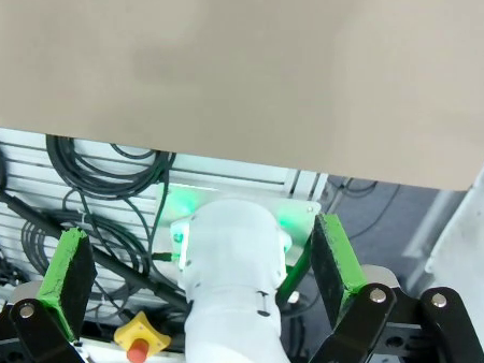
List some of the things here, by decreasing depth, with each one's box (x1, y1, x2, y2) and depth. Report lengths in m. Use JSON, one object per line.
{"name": "coiled black cable", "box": [20, 209, 148, 306], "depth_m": 0.611}
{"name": "coiled black cable", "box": [46, 135, 175, 200], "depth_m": 0.549}

